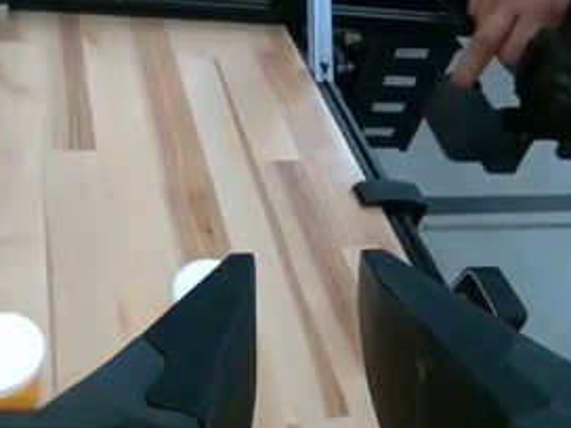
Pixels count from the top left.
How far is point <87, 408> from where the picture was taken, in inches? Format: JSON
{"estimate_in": 2.4}

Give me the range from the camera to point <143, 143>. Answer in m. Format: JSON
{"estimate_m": 0.572}

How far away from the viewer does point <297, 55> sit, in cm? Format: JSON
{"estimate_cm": 73.6}

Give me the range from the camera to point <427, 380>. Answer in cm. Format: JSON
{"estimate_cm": 8.0}

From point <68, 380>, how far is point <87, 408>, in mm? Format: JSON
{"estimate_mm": 370}

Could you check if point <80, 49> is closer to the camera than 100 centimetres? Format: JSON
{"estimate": true}

